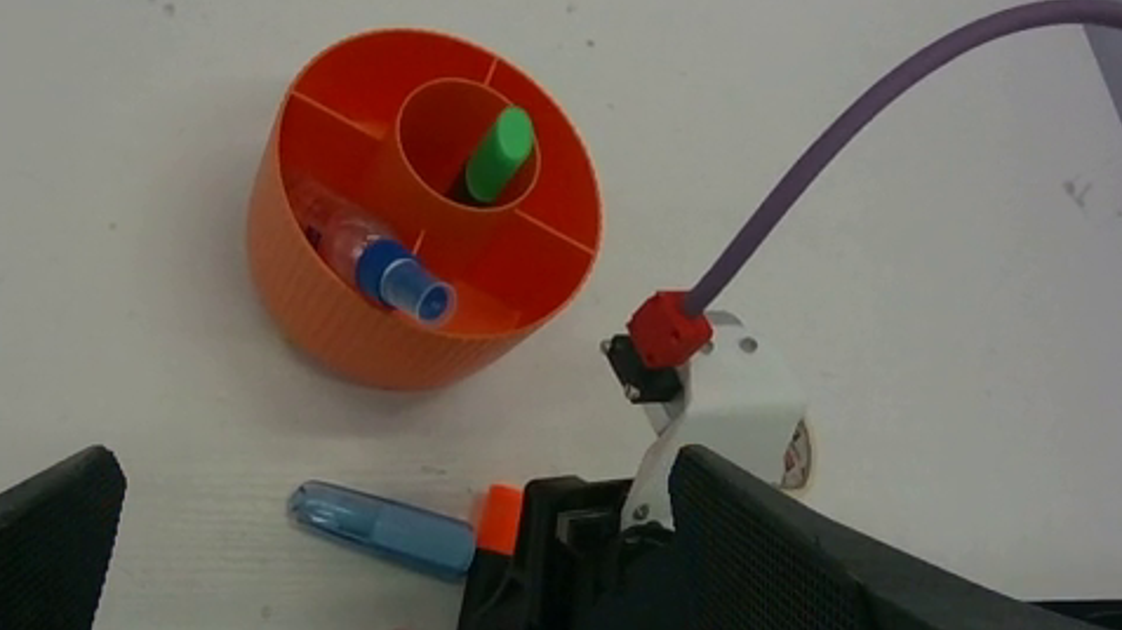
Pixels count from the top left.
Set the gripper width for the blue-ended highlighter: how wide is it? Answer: About 2.5 cm.
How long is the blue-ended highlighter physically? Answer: About 8.6 cm.
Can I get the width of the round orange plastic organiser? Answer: About 14.5 cm.
